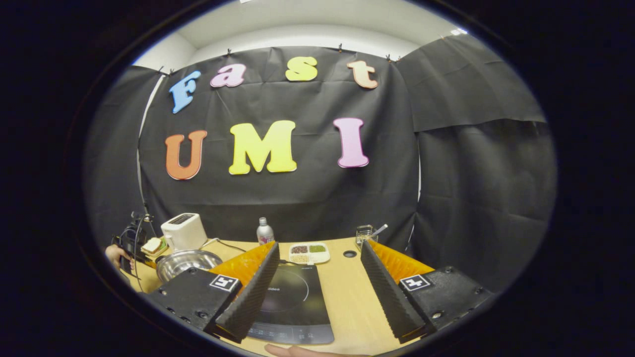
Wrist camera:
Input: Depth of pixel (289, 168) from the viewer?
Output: ~806 mm
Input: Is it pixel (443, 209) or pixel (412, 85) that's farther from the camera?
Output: Pixel (412, 85)
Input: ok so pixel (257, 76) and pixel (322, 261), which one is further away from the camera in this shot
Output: Pixel (257, 76)
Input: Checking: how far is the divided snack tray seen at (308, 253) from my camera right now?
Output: ~584 mm
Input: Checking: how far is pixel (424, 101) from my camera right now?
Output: ~693 mm
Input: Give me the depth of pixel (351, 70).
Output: ~809 mm
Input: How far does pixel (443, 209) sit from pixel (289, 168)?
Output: ~873 mm
